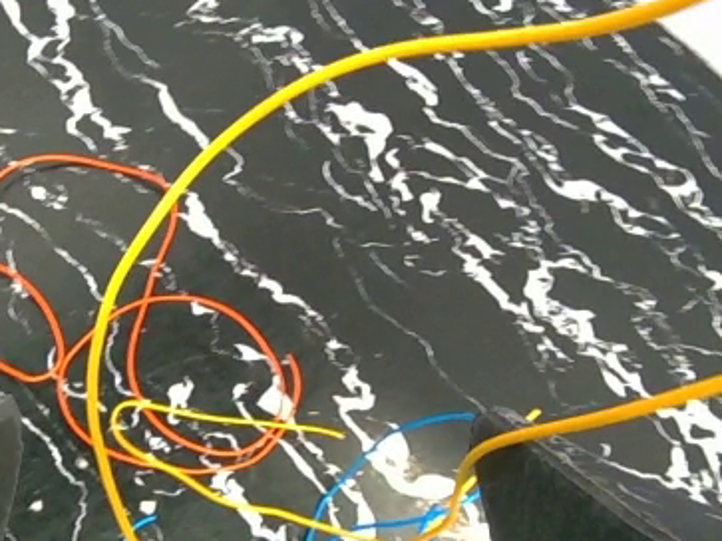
**Depth-wise, the point at (231, 518) or the point at (454, 64): which comes first?**
the point at (231, 518)

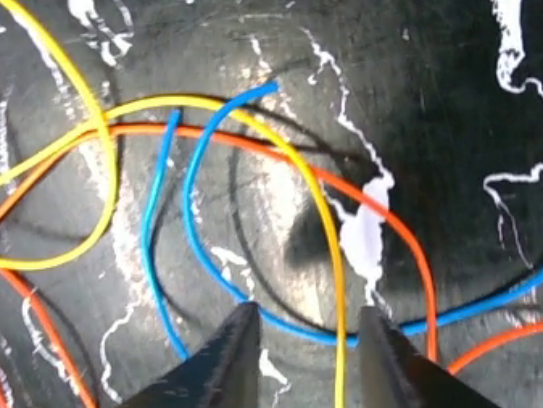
**Depth-wise, the point at (39, 389) or the point at (107, 18): which comes first?**
the point at (107, 18)

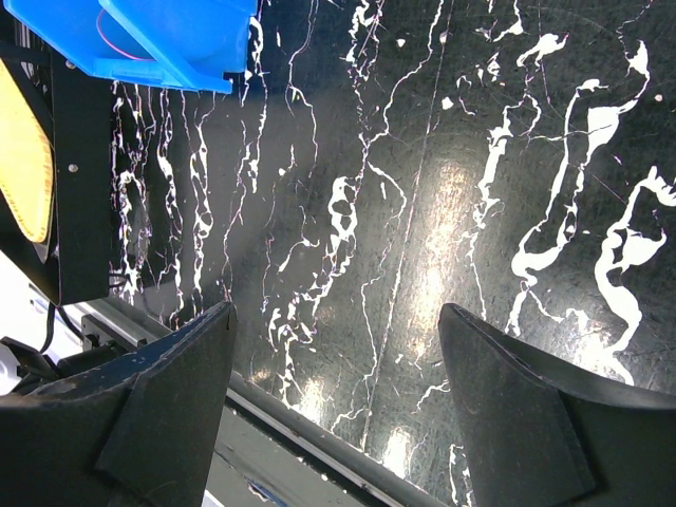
**Depth-wise, the point at (54, 254) or the point at (182, 337): which comes first?**
the point at (182, 337)

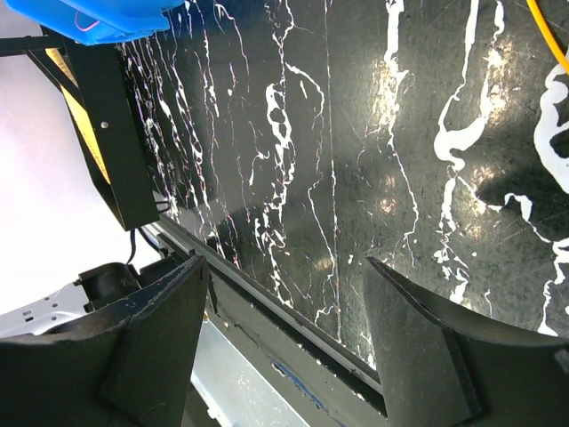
**Depth-wise, the point at (313, 112) or the point at (462, 351): which comes first?**
the point at (462, 351)

